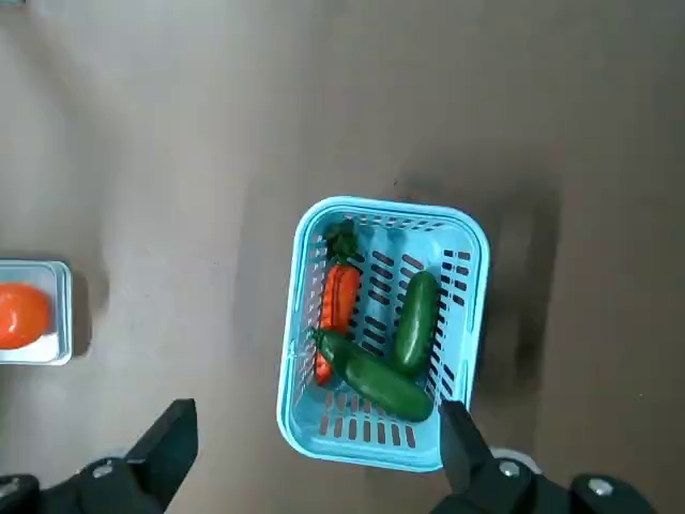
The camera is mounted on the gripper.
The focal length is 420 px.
### Between the surface at (x=607, y=42) and the surface at (x=617, y=260), what's the distance? Use a full sentence.
The actual distance between the surface at (x=607, y=42) and the surface at (x=617, y=260) is close to 29 cm.

### Between the surface at (x=366, y=221) and the surface at (x=578, y=272), what's the distance? Use a full sentence.
The actual distance between the surface at (x=366, y=221) and the surface at (x=578, y=272) is close to 30 cm.

### Between the surface at (x=73, y=148) and the surface at (x=67, y=365), what's the distance? Use a full sentence.
The actual distance between the surface at (x=73, y=148) and the surface at (x=67, y=365) is close to 32 cm.

### I'd like the distance from the camera to the surface at (x=73, y=148). Use a full sentence.
The distance from the camera to the surface at (x=73, y=148) is 59 cm.

### Estimate the camera's range to the surface at (x=168, y=157). Use a full sentence.
The surface at (x=168, y=157) has a depth from the camera of 58 cm.

### What's the z-distance of the surface at (x=578, y=272) from the camera? Use a full sentence.
Along the camera's viewing axis, the surface at (x=578, y=272) is 56 cm out.

